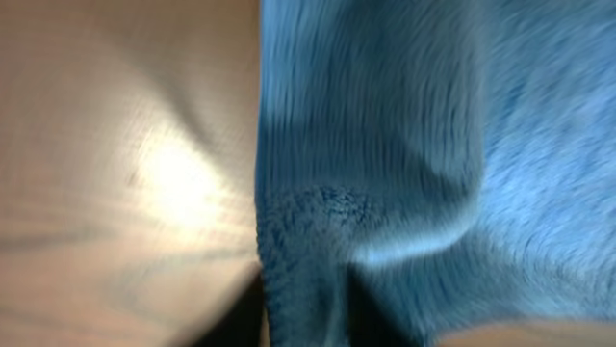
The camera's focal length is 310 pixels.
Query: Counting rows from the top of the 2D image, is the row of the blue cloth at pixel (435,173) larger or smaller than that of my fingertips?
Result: The row number is smaller for the blue cloth at pixel (435,173).
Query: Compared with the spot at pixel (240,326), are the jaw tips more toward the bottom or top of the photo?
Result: The jaw tips are closer to the top edge than the spot at pixel (240,326).
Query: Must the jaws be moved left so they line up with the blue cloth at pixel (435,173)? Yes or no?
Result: No
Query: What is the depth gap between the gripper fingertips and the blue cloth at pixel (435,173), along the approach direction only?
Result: Moving straight along its axis, the tool tip reaches the level of the blue cloth at pixel (435,173) after 57mm.
